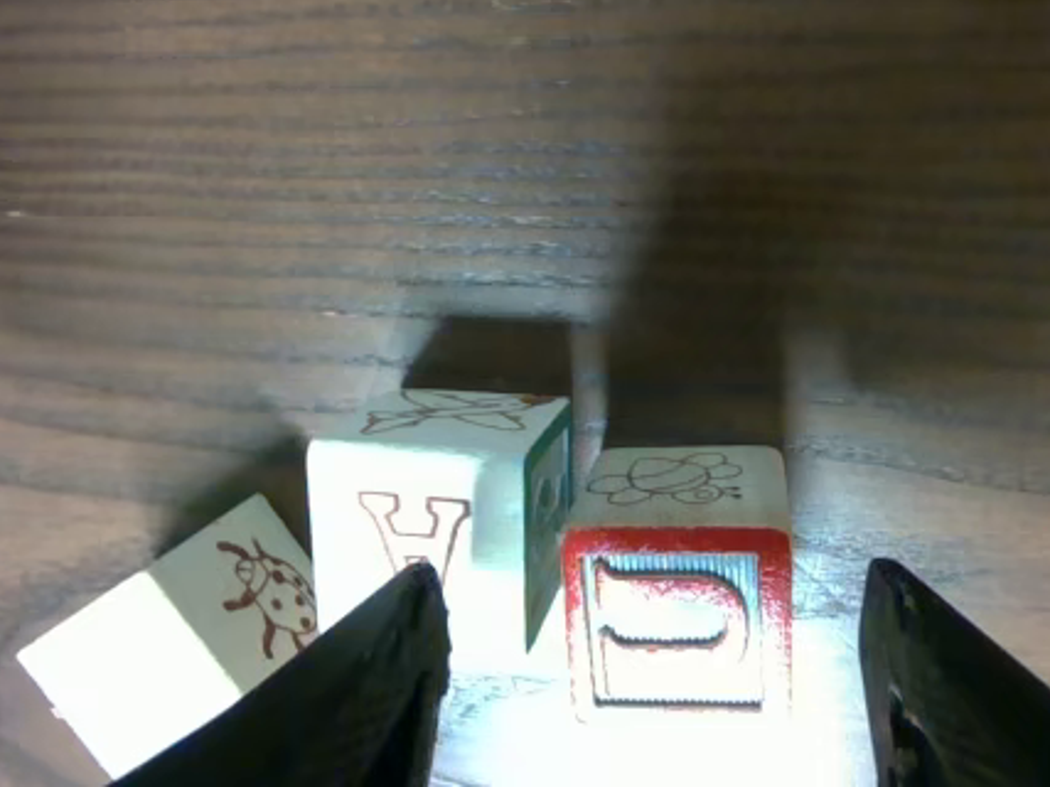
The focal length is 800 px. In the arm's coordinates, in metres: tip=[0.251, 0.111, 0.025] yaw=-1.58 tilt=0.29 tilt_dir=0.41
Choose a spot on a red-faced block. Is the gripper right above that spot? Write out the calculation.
Red-faced block: pixel (675, 618)
Spot straight below the gripper: (648, 602)
Error right in the image ≈ 0.003 m
Error up in the image ≈ -0.002 m
Image right, in the arm's axes = (cos(yaw), sin(yaw)) = (cos(-1.58), sin(-1.58)) = (-0.009, -1.000)
Image up, in the arm's axes = (-sin(yaw), cos(yaw)) = (1.000, -0.009)
Move = error right × image right + error up × image up = 0.003 × (-0.009, -1.000) + (-0.002) × (1.000, -0.009) = (-0.002, -0.003) m
Goal = tip + move = (0.251, 0.111) + (-0.002, -0.003) = (0.249, 0.108) m
Distance to move = √((-0.002)² + (-0.003)²) = 0.004 m
Lined up (within 0.02 m)? 0.004 < 0.02, so yes
